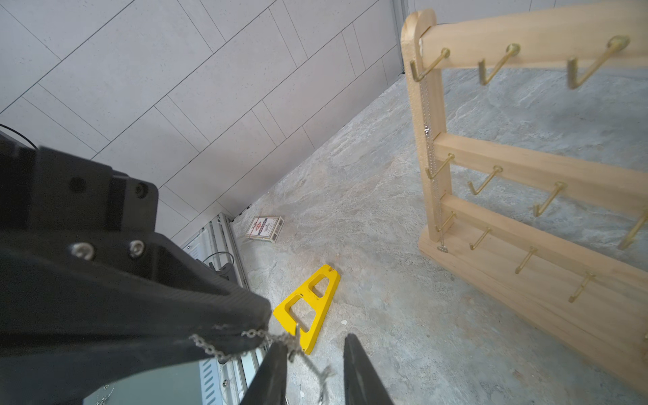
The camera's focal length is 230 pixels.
Need depth of the brass hook at x=574, y=82 from the camera. (Unit: cm) -> Approx. 11.5 cm
As viewed from the wrist camera, by how much is the brass hook at x=574, y=82 above or below the gripper's line, in cm? -> Up 9.2 cm
Exercise: find the lateral displacement from the fingertips to the brass hook at x=574, y=82. (Unit: cm) -> Right 13.1 cm
